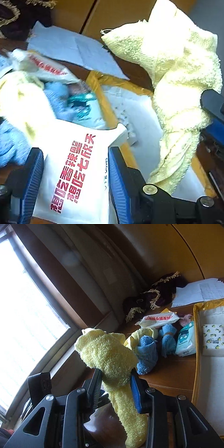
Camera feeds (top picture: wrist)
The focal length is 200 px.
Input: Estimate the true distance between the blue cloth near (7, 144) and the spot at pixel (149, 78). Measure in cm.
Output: That's roughly 61.9 centimeters.
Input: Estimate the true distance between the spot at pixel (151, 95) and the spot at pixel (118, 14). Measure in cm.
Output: That's roughly 41.4 centimeters.
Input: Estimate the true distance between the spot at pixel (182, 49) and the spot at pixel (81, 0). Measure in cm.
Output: That's roughly 63.9 centimeters.
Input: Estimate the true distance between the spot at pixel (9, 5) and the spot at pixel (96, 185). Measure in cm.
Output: That's roughly 48.1 centimeters.
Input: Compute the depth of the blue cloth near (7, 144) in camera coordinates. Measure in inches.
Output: Estimated at 7.1 inches.
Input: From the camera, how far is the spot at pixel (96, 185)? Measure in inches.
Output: I'd estimate 4.1 inches.
